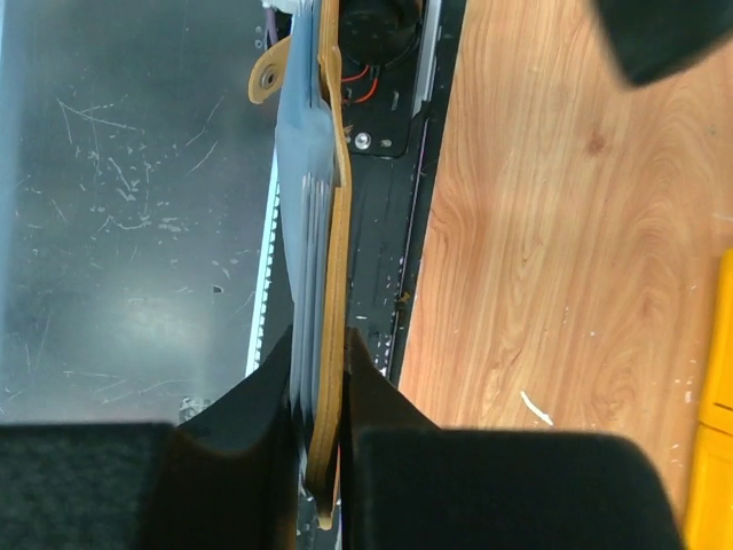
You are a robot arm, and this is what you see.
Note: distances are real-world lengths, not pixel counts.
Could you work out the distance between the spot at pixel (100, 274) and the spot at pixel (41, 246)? ~8.2 cm.
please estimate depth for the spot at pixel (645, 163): ~36.9 cm.
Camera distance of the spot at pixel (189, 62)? ~45.3 cm.
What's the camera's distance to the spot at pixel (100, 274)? ~48.9 cm.
